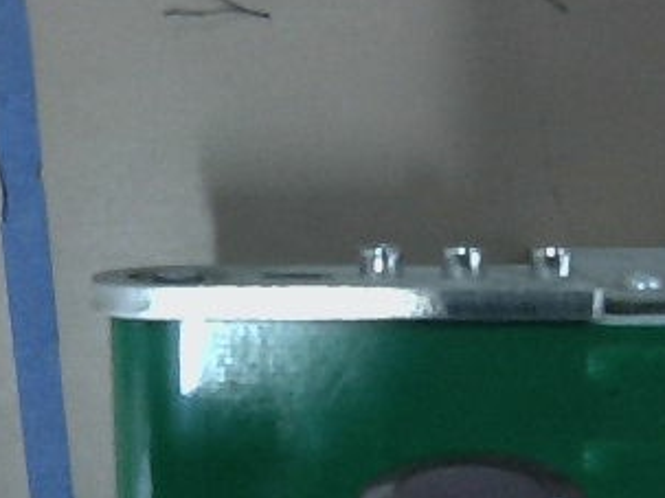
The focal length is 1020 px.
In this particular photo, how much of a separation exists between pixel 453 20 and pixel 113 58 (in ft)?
0.25

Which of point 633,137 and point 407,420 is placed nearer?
point 407,420

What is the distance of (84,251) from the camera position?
0.23 meters

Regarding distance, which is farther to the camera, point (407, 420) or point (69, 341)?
point (69, 341)

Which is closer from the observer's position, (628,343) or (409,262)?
(628,343)

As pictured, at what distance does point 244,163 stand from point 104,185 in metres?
0.03

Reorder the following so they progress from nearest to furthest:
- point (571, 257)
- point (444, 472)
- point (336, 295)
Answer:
point (444, 472)
point (336, 295)
point (571, 257)

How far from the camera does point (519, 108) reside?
22.9 cm

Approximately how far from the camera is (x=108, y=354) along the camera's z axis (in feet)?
0.77

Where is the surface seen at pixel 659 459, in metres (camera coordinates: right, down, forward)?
(0.055, 0.036, 0.167)

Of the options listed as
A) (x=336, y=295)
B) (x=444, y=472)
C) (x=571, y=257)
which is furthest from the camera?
(x=571, y=257)

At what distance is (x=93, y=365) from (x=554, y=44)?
127 millimetres

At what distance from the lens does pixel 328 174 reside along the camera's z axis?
0.23m

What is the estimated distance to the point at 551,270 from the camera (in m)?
0.22

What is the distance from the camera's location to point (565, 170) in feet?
0.75

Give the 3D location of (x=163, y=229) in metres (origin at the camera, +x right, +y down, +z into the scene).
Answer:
(-0.038, -0.004, 0.232)

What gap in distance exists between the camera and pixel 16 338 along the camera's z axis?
0.769 feet

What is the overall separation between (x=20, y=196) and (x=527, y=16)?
0.12 metres

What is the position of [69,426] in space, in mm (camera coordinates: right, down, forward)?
(-61, 41, 236)

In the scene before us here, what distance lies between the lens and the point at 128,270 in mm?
229

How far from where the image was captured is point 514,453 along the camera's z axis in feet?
0.55

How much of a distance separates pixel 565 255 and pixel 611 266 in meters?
0.01

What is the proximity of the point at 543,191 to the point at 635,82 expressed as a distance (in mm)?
32
